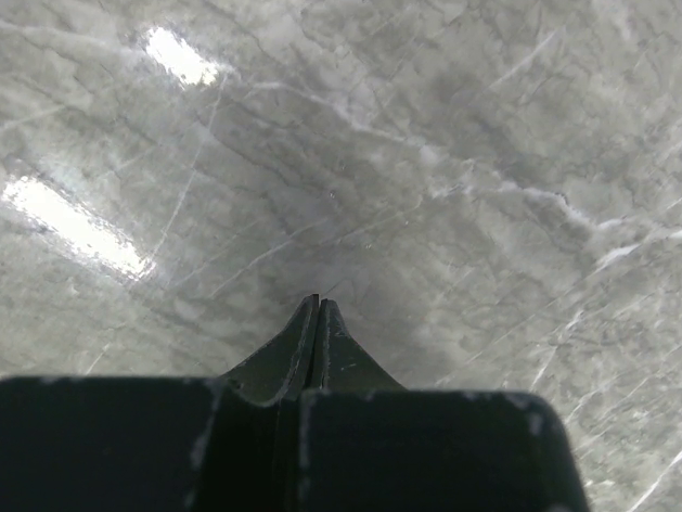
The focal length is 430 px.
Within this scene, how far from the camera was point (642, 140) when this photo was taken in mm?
171

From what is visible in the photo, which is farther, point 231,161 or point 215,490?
point 231,161

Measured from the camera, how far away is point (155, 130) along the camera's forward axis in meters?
0.130

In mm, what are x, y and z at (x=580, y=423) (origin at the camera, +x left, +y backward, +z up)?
(-121, -213, -85)

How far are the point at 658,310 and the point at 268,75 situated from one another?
0.675 ft

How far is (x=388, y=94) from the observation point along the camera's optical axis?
14.3cm

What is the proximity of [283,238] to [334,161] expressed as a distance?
0.105 ft

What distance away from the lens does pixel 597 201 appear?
175mm

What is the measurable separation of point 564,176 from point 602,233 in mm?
34

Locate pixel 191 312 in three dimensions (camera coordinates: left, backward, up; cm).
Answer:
(5.3, -14.9, -2.0)

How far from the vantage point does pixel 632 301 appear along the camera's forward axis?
196 millimetres

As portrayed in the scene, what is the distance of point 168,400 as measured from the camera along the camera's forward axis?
0.107 feet

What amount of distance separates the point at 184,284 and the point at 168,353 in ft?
0.089

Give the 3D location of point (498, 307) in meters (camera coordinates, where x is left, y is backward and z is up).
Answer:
(-0.066, -0.179, -0.022)

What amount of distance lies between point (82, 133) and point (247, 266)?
6.4 centimetres

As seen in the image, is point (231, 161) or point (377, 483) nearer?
point (377, 483)

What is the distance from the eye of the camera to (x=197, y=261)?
5.69 inches

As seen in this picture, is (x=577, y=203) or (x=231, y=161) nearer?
(x=231, y=161)

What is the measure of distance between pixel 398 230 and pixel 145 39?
0.101 meters

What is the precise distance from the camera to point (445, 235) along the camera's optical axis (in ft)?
0.535

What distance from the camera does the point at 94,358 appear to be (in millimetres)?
146

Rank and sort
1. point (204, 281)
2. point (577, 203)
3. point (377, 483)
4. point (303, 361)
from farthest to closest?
point (577, 203)
point (204, 281)
point (303, 361)
point (377, 483)

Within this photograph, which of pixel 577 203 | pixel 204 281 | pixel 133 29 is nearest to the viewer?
pixel 133 29
